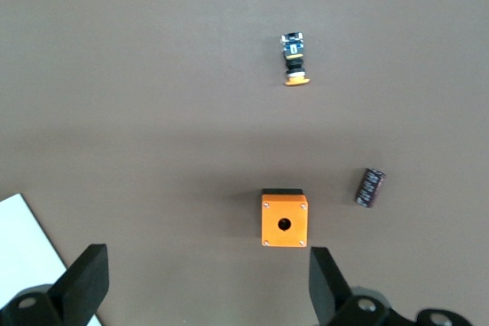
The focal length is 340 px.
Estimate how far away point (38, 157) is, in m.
0.630
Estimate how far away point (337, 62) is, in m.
0.565
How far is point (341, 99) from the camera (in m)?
0.575
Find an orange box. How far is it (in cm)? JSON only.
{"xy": [284, 206], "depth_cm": 55.3}
